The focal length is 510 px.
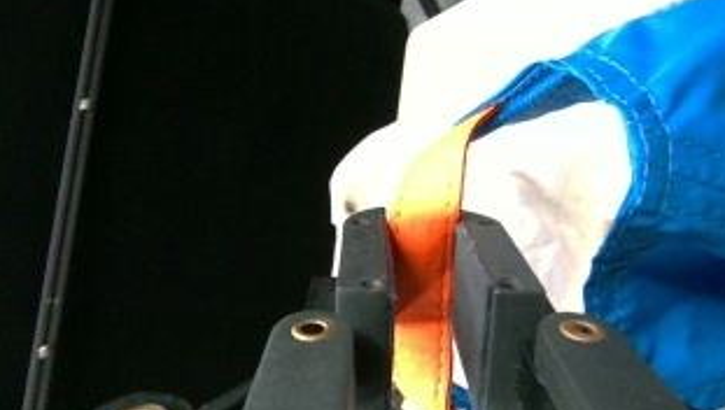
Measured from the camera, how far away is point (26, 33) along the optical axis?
1039mm

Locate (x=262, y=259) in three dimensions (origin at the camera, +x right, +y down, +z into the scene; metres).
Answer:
(-0.245, 0.136, 1.253)

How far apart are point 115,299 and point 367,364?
1159mm

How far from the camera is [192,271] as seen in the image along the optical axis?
1.17m

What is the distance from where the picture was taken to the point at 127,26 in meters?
1.12

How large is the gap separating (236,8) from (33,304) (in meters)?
0.80

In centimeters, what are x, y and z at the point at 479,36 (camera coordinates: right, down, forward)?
(14.1, -20.4, 61.3)

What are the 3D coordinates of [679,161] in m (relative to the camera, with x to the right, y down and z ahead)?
(0.058, -0.008, 0.091)

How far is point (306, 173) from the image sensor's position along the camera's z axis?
52.03 inches

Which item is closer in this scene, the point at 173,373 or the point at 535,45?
the point at 535,45

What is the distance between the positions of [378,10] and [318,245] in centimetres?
71.4

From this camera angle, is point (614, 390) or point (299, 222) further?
point (299, 222)

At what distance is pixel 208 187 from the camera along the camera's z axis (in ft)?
3.94

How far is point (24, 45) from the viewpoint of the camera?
1.04 m

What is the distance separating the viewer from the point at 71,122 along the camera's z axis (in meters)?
1.07

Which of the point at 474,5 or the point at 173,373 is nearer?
the point at 474,5

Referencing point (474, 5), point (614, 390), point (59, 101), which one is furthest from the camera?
point (59, 101)

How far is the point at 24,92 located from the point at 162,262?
43.8cm

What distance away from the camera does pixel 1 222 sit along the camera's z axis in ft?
3.32

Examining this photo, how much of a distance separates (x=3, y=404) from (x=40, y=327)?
16.1cm

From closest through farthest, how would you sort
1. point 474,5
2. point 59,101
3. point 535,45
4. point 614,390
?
point 614,390, point 535,45, point 474,5, point 59,101

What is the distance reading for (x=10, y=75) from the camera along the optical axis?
1.02 meters

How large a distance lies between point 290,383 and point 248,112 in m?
1.25
